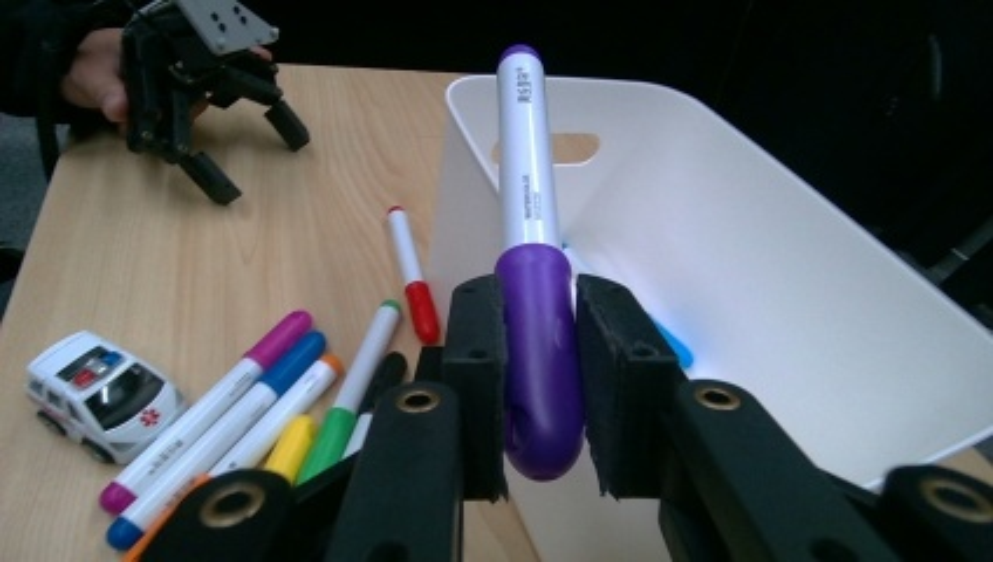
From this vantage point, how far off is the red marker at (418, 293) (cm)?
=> roughly 34.1 cm
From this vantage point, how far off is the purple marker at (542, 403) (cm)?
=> roughly 9.1 cm
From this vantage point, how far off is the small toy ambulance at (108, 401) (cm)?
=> roughly 23.3 cm
